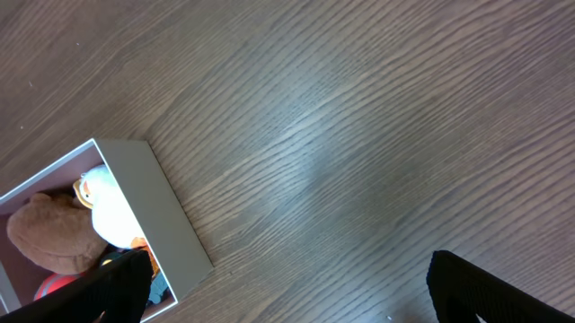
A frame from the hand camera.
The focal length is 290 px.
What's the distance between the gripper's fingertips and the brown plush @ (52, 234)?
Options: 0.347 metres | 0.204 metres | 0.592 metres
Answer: 0.347 metres
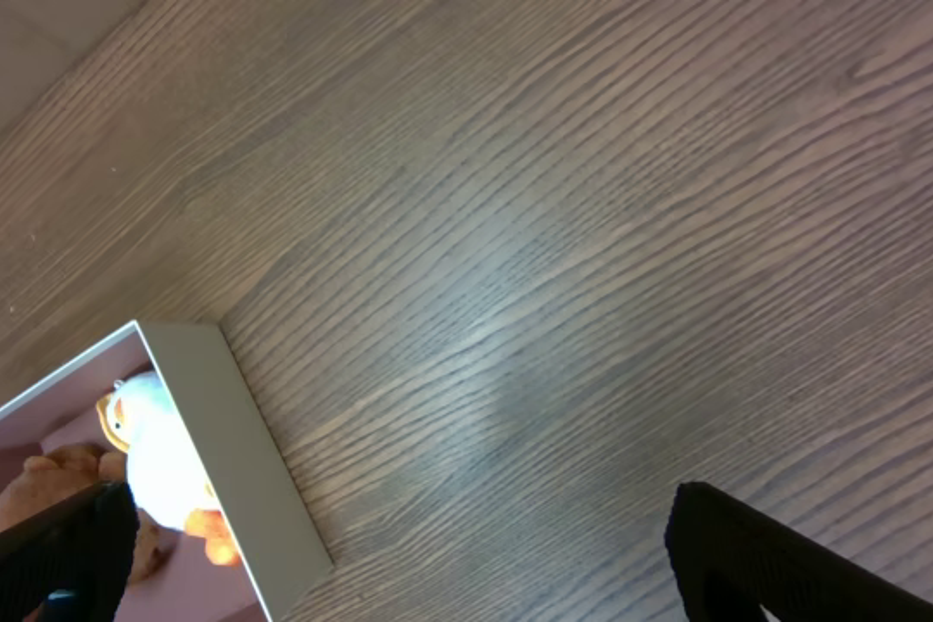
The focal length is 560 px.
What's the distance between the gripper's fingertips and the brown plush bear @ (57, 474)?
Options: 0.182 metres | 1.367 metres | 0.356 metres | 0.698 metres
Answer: 0.356 metres
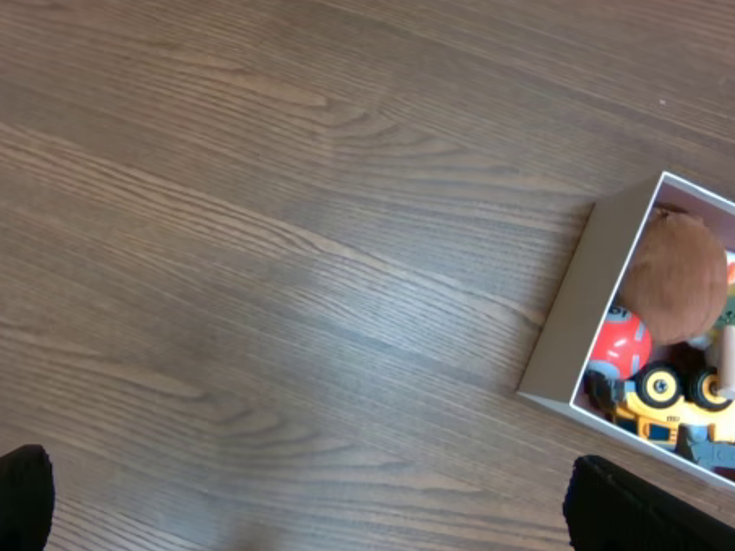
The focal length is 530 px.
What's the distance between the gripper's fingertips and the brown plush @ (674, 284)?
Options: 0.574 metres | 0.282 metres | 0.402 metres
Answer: 0.402 metres
